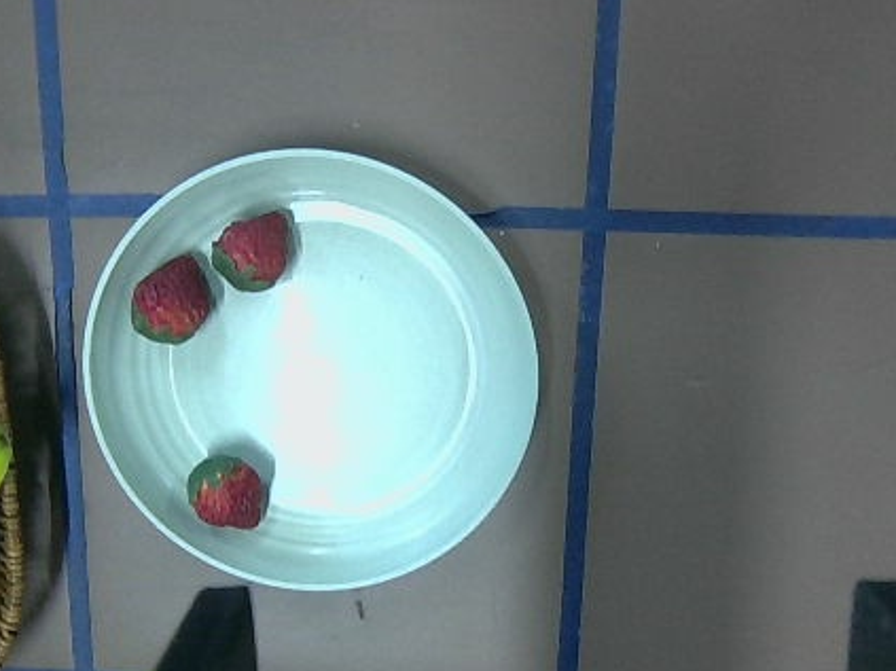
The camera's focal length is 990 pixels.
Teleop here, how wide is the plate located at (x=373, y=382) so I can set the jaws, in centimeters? About 19.6 centimeters, judging by the image.
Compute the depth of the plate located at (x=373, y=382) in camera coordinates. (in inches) I'd say 17.6 inches.
